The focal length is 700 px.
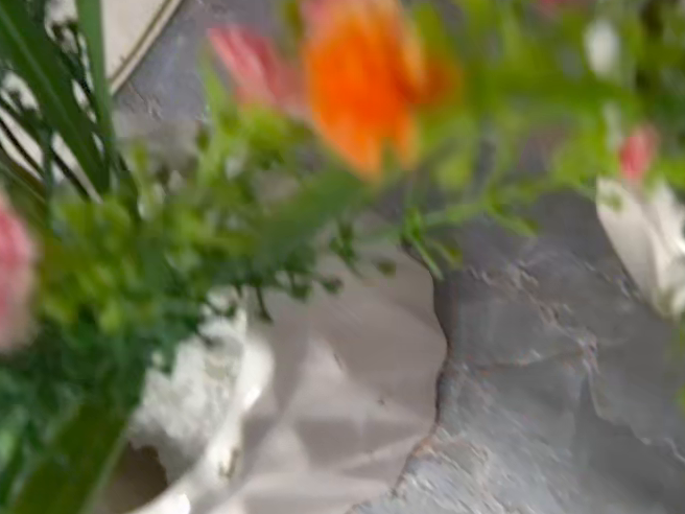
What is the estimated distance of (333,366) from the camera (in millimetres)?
144

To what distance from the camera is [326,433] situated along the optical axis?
0.483 ft

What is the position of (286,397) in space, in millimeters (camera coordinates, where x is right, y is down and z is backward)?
(-10, 25, -135)

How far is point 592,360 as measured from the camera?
0.567 feet

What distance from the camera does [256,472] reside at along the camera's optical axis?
13.8 cm

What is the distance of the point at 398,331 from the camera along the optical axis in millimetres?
170

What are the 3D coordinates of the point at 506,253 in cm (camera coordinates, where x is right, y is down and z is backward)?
(4.6, -0.1, -18.9)

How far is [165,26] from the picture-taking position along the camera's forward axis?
0.867 feet

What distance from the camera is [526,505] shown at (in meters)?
0.174

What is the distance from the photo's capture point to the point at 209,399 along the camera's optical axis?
5.36 inches

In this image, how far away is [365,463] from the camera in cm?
16.5

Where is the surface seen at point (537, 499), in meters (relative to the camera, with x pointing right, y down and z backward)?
(0.051, 0.058, -0.173)

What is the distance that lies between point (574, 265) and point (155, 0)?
0.174m
